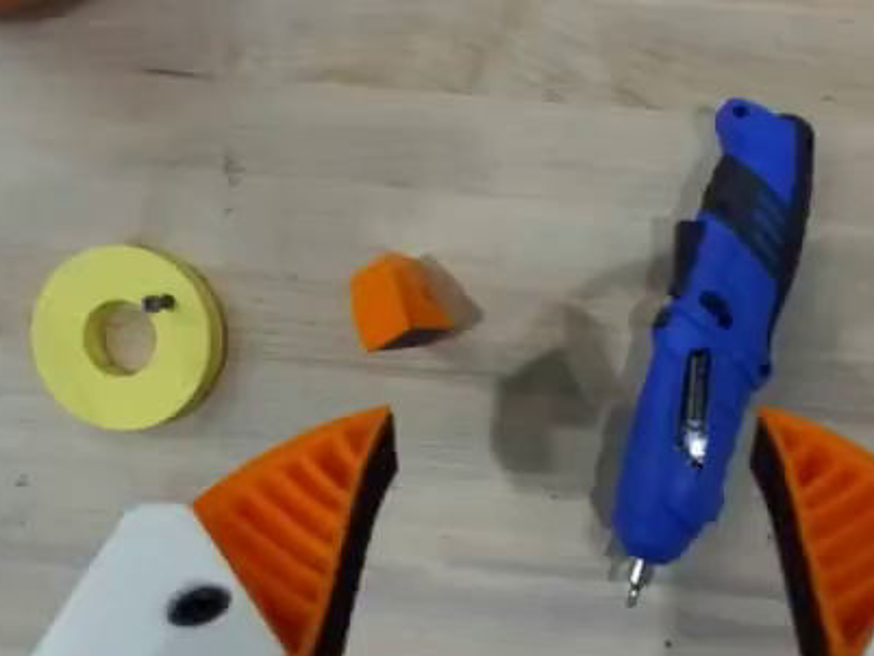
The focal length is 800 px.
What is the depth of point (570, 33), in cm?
37.5
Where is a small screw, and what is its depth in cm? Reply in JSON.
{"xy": [157, 303], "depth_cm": 37.1}
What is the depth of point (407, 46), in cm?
38.0
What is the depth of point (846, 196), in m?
0.373
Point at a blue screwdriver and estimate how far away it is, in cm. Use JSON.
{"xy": [742, 237], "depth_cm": 34.0}
